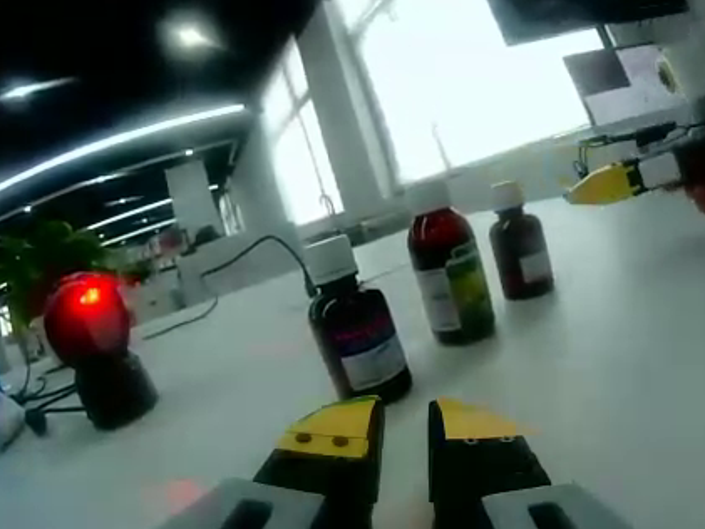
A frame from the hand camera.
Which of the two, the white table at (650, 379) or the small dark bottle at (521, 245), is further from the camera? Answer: the small dark bottle
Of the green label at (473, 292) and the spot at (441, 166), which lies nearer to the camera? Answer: the green label at (473, 292)
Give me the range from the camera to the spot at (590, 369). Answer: about 16.3cm
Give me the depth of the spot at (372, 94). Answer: about 239.5cm
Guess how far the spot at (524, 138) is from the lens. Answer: about 152.9cm
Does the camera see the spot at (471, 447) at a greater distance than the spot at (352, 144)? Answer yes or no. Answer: no
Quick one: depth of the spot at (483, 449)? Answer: about 7.9cm
